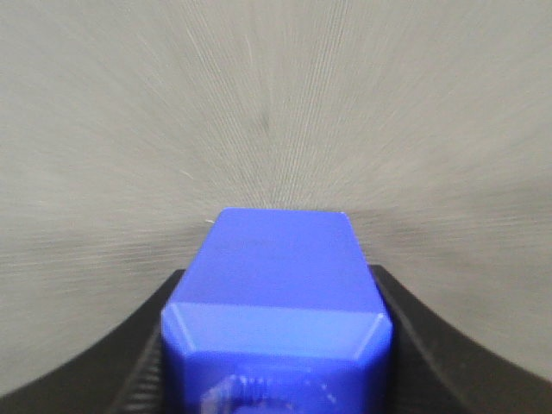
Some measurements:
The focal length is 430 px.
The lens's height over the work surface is 17.9 cm.
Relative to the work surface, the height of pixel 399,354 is 9.6 cm.
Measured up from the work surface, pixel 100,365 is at 10.7 cm.
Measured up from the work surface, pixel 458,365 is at 10.8 cm.
